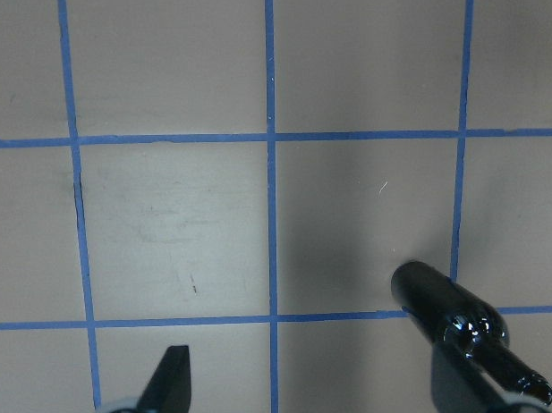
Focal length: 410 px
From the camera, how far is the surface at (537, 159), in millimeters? 529mm
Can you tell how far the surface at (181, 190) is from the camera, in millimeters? 521mm
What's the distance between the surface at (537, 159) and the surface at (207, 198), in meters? 0.426m
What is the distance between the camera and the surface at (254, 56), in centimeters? 49.8cm
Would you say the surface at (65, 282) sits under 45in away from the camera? yes
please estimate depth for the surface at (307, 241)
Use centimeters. 53.7cm
